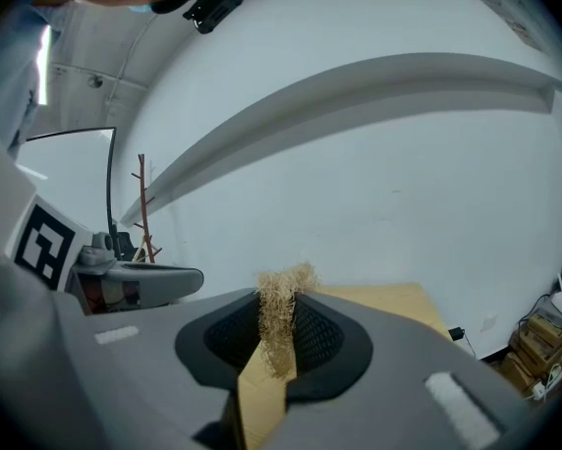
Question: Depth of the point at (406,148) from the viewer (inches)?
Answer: roughly 14.6 inches

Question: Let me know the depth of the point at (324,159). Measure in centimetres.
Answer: roughly 50.4 centimetres

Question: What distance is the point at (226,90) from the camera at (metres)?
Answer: roughly 0.486 metres

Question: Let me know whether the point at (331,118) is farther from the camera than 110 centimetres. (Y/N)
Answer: N

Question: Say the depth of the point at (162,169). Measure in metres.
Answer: roughly 0.776 metres

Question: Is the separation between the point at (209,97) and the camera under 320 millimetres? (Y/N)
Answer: N

